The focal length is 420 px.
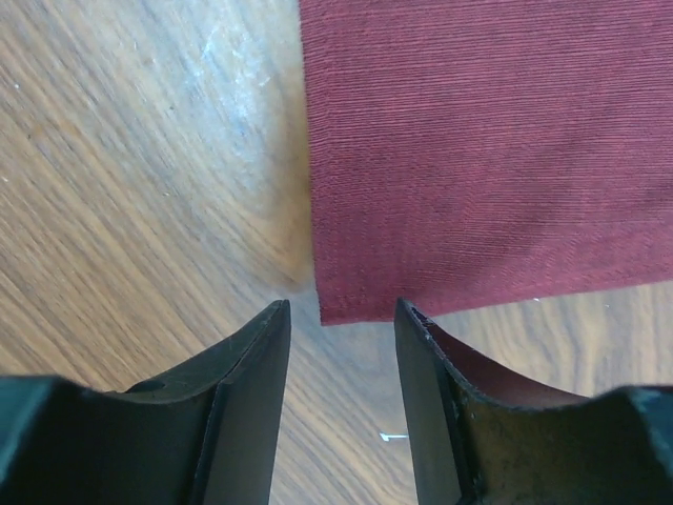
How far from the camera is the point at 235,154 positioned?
5.31 inches

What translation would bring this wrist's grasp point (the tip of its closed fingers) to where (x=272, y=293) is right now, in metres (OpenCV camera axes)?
(-0.027, -0.005, 0.013)

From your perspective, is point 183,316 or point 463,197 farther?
point 183,316

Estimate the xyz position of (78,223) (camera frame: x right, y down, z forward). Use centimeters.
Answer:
(-9.6, -1.3, 14.8)

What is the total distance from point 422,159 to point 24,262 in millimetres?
153

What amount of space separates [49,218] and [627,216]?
0.206 metres

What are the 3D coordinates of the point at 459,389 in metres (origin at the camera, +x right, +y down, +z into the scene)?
(0.020, 0.023, 0.071)

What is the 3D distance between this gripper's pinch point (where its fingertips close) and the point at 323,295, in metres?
0.014

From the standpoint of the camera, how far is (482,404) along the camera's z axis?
55 mm

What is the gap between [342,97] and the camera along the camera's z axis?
0.413ft

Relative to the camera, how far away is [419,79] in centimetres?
12.3

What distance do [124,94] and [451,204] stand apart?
4.36 inches

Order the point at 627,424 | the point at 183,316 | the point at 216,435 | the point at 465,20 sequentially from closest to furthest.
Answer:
1. the point at 627,424
2. the point at 216,435
3. the point at 465,20
4. the point at 183,316

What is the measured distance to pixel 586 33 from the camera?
0.116 metres

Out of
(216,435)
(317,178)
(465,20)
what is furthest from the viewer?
(317,178)

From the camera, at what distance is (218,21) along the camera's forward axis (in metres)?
0.116

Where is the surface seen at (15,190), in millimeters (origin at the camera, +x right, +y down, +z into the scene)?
(-115, -24, 142)

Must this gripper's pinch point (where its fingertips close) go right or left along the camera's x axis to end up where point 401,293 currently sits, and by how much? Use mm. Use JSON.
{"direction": "right", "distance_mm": 23}

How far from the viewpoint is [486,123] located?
0.424 feet

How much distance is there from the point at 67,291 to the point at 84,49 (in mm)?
92

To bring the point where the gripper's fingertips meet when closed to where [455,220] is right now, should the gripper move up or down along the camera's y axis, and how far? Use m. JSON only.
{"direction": "up", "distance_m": 0.032}

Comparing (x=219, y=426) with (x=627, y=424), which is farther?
(x=219, y=426)

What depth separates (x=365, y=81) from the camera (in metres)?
0.124

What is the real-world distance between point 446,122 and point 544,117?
30mm

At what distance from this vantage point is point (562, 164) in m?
0.135

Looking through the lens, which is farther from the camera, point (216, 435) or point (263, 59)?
point (263, 59)

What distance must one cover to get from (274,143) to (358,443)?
0.152 m
